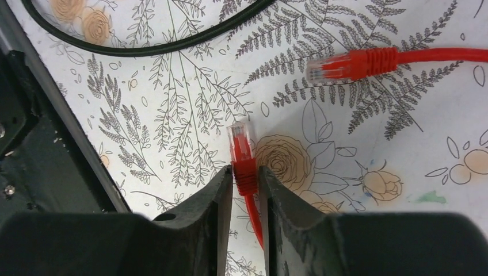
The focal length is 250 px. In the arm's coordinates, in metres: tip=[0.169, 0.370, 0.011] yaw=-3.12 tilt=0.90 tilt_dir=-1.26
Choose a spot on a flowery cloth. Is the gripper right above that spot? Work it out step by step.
Flowery cloth: at (372, 144)
Going straight down, the gripper lands at: (244, 171)
Error right in the image ≈ 0.069 m
Error up in the image ≈ 0.018 m
Image right, in the arm's axes = (cos(yaw), sin(yaw)) = (cos(-3.12), sin(-3.12)) = (-1.000, -0.022)
Image up, in the arm's axes = (-sin(yaw), cos(yaw)) = (0.022, -1.000)
Move = error right × image right + error up × image up = 0.069 × (-1.000, -0.022) + 0.018 × (0.022, -1.000) = (-0.069, -0.020) m
Target = tip + move = (0.169, 0.370) + (-0.069, -0.020) = (0.100, 0.350) m
Length of the move = √((-0.069)² + (-0.020)²) = 0.072 m
Lined up (within 0.02 m)? 0.072 ≥ 0.02, so no
